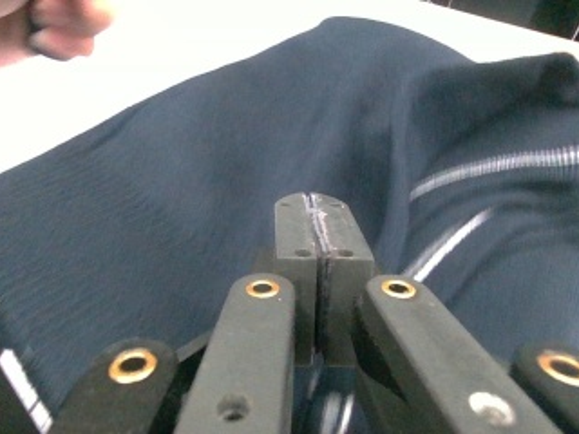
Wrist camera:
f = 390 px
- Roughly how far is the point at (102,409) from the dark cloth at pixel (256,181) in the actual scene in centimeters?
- Close to 17 centimetres.
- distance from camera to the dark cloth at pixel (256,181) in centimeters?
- 21 centimetres from the camera.
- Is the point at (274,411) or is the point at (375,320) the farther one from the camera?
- That's the point at (375,320).
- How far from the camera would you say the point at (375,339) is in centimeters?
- Somewhere near 7 centimetres.
